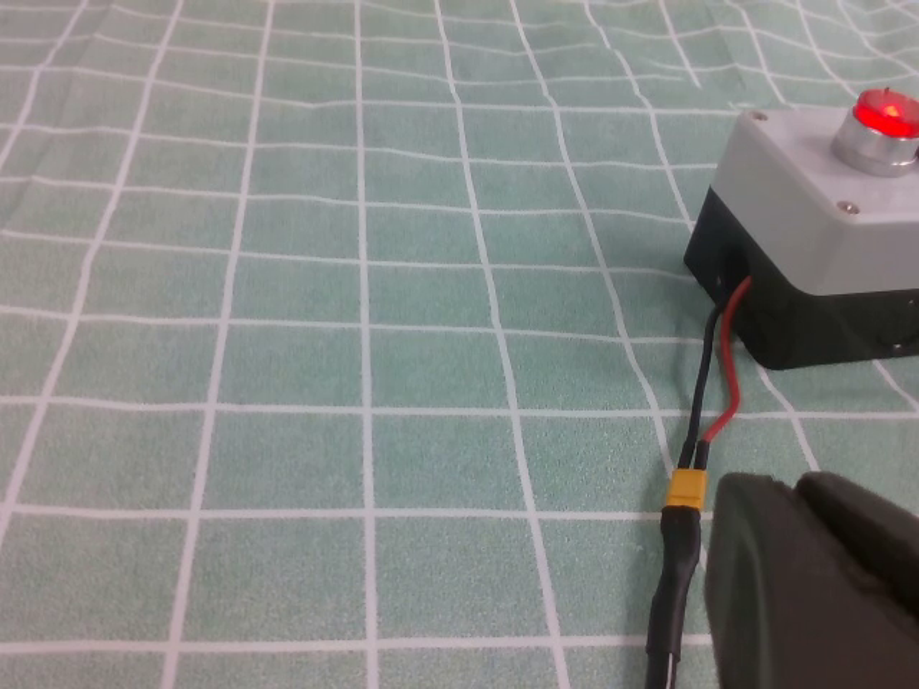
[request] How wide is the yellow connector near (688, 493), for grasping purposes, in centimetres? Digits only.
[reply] 1.1
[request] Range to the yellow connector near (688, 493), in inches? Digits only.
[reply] 10.2
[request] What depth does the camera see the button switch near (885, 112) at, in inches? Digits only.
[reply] 11.3
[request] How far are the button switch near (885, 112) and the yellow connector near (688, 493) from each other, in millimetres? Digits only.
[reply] 144
